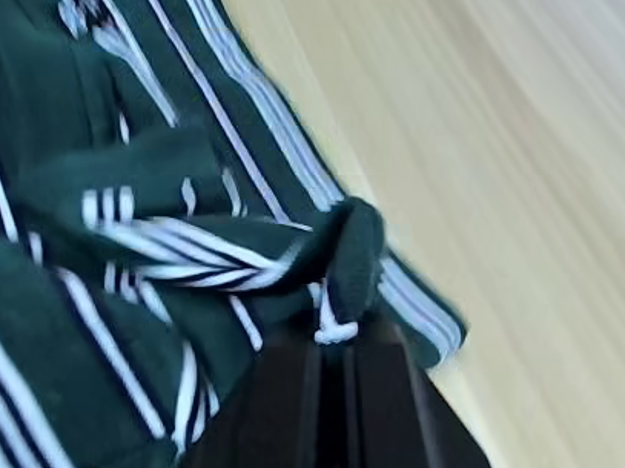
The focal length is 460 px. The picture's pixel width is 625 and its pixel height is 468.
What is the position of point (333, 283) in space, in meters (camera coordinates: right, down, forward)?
(0.004, 0.010, 0.093)

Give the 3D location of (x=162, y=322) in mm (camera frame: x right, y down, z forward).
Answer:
(-33, 20, 104)

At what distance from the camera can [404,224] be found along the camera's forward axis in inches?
6.75

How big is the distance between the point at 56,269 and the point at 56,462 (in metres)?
0.04

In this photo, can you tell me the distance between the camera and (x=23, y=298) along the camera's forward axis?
0.10 metres

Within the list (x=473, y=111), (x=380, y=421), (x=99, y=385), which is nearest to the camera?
(x=380, y=421)

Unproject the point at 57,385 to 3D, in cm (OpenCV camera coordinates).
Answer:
(-4.9, 2.9, 9.0)

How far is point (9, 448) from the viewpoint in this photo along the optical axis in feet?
0.27

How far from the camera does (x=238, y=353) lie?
4.15 inches

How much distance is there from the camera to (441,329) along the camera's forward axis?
146mm

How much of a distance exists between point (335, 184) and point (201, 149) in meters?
0.05

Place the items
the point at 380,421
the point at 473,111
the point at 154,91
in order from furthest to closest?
the point at 473,111, the point at 154,91, the point at 380,421

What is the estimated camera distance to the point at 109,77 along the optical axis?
0.16 meters

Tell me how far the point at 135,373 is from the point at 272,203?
0.218 ft

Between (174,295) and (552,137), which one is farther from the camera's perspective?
(552,137)

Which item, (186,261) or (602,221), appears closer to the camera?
(186,261)

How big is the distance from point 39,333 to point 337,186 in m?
0.10

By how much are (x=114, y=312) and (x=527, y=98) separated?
0.755 ft

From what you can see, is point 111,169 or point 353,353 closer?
point 353,353

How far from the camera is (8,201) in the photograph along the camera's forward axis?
0.12 meters

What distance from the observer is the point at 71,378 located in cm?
9.1

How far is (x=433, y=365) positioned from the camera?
136 mm
